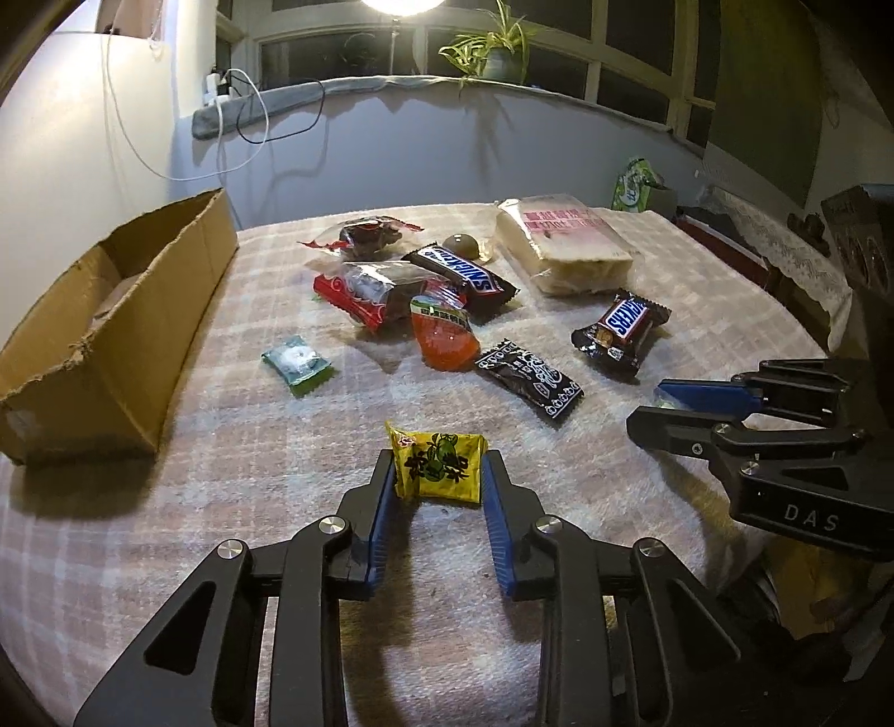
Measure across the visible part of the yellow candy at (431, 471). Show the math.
Physical size ≈ 2.4 cm
Opposite edges: (428, 498), (437, 433)
Size in the image = √((437 - 428)² + (498 - 433)²) = 66 px
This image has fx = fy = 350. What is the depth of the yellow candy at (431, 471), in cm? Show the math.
Distance from the camera = focal length × physical size / size in the image = 350 × 2.4 / 66 = 12.7 cm
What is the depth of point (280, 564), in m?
0.064
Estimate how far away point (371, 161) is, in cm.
64.8
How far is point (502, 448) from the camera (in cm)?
13.7
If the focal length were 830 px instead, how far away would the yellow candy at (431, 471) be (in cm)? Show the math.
Distance from the camera = focal length × physical size / size in the image = 830 × 2.4 / 66 = 30.2 cm
